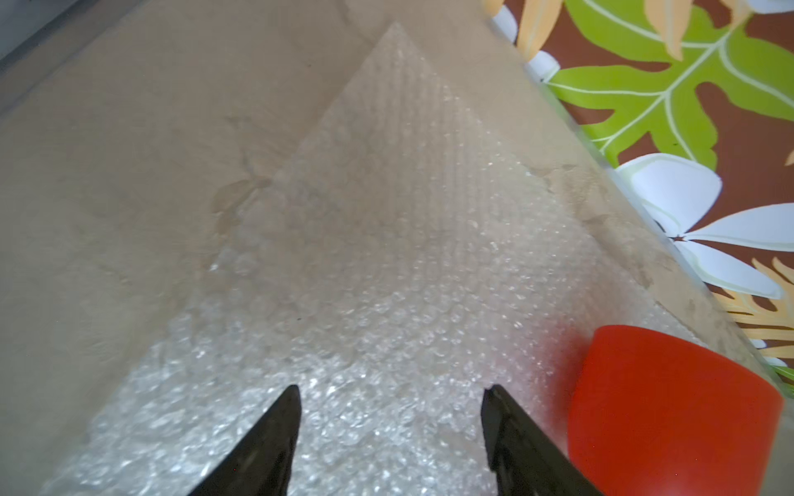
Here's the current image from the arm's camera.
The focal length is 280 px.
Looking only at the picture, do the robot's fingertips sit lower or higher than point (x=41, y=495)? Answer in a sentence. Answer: In the picture, the robot's fingertips appear higher than point (x=41, y=495).
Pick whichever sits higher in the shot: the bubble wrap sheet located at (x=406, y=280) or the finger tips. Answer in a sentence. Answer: The bubble wrap sheet located at (x=406, y=280) is higher in the shot.
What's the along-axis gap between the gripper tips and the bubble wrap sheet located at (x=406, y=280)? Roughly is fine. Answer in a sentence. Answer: In the pointing direction, the distance still to close between the jaws and the bubble wrap sheet located at (x=406, y=280) is 3 in.
